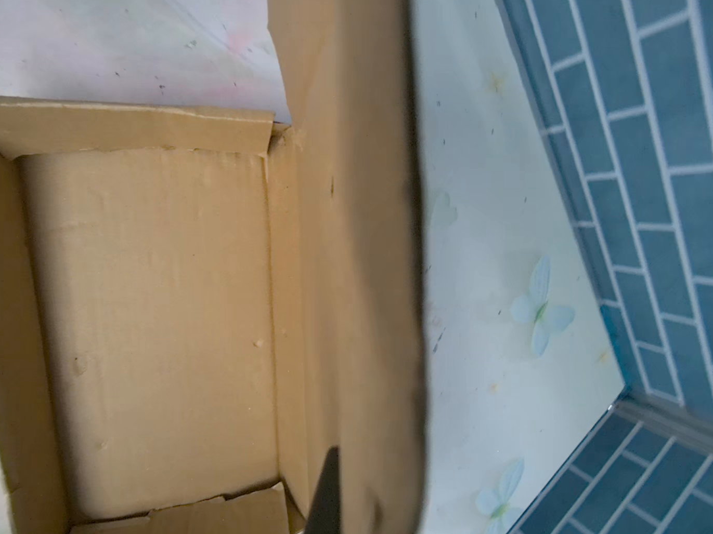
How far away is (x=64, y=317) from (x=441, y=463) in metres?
0.38

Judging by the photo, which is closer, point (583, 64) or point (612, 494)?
point (583, 64)

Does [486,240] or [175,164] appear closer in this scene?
[175,164]

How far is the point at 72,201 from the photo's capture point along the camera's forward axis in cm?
22.6

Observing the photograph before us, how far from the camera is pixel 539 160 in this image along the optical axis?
1.340 ft

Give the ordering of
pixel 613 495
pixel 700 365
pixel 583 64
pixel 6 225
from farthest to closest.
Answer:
1. pixel 613 495
2. pixel 700 365
3. pixel 583 64
4. pixel 6 225

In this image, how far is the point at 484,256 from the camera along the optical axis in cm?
39.3

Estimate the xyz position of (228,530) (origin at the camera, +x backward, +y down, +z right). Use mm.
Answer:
(-259, 183, -96)

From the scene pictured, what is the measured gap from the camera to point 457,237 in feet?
1.23

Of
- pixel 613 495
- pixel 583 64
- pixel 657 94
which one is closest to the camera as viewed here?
pixel 657 94

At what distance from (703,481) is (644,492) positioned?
0.224 ft

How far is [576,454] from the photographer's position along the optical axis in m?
0.57

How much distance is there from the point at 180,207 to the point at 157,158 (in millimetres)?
34

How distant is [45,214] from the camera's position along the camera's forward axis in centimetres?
22.1

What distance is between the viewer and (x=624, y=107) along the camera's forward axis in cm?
35.4

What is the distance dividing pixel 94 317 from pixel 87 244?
1.87 inches

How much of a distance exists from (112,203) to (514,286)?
1.309 feet

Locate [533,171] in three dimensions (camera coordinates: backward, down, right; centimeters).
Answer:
(-40.7, -10.1, 20.0)

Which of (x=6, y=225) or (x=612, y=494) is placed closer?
(x=6, y=225)

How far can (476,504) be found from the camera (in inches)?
17.19

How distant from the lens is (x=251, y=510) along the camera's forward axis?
0.901 feet

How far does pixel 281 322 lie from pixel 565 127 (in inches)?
15.08

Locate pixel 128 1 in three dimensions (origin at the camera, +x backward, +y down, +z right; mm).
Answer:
(-232, -169, -154)
